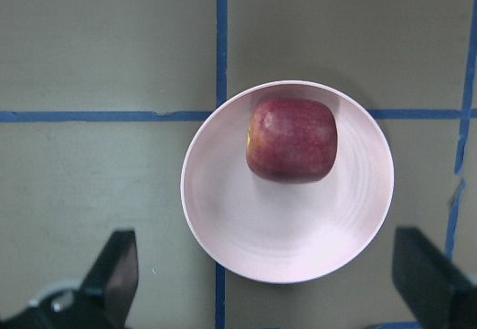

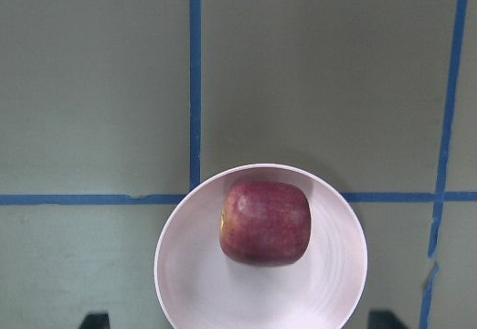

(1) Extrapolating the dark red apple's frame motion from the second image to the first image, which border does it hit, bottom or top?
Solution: Top
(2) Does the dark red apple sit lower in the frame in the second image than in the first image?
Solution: Yes
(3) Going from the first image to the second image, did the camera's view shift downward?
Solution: No
